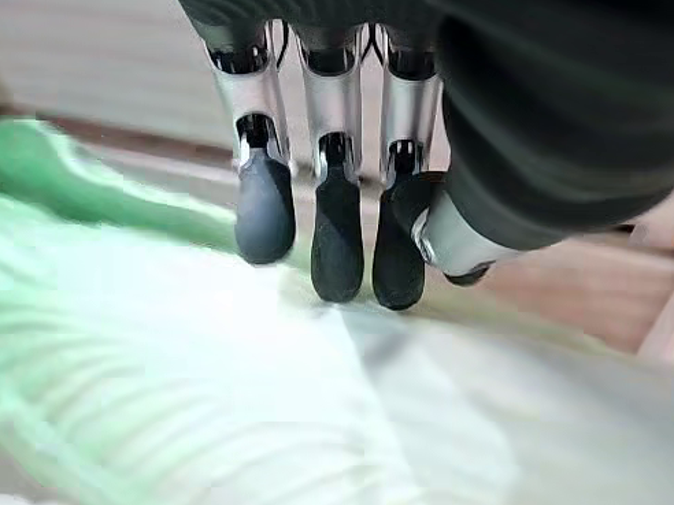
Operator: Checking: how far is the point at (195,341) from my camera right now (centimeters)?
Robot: 17.2
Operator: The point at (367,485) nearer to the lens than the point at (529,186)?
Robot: no
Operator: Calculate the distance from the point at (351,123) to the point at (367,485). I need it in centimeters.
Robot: 12.0
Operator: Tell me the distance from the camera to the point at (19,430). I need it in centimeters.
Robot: 16.7
